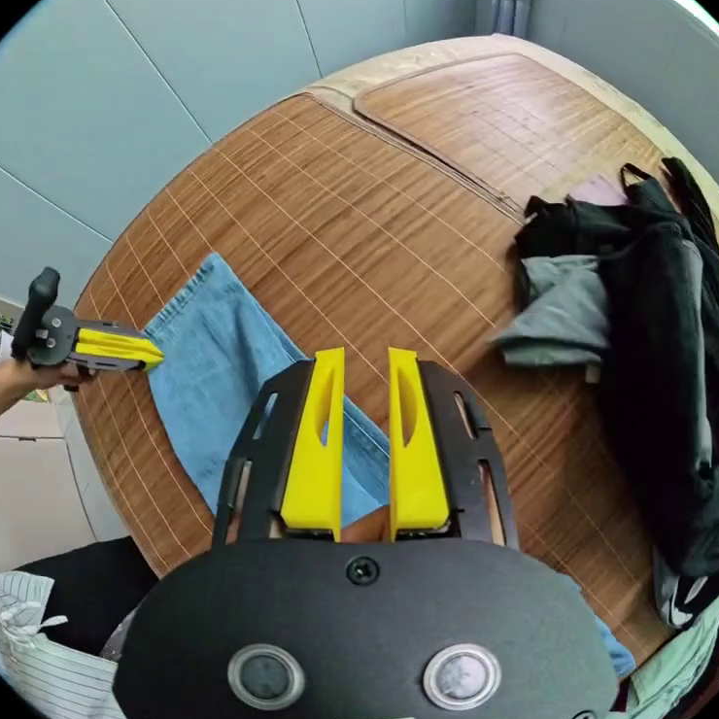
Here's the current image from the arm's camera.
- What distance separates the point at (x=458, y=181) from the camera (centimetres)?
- The depth of the point at (x=458, y=181) is 36.9 cm.
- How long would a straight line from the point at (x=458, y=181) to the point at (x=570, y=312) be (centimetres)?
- The segment joining the point at (x=458, y=181) and the point at (x=570, y=312) has a length of 27.3 cm.
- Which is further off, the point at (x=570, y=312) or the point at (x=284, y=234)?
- Between the point at (x=570, y=312) and the point at (x=284, y=234), the more distant from the lens is the point at (x=284, y=234).
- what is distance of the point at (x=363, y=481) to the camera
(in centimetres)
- The distance between the lens and the point at (x=363, y=481) is 31.6 cm.
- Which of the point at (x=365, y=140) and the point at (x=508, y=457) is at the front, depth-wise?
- Between the point at (x=365, y=140) and the point at (x=508, y=457), the lens is nearest to the point at (x=508, y=457).
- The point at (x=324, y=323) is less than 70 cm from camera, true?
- Yes.
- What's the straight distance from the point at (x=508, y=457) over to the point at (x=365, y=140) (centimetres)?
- Measured in 3D, the distance from the point at (x=508, y=457) to the point at (x=365, y=140) is 57.2 cm.
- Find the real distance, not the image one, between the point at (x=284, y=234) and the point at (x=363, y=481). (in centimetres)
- The segment joining the point at (x=284, y=234) and the point at (x=363, y=481) has a length of 37.9 cm.
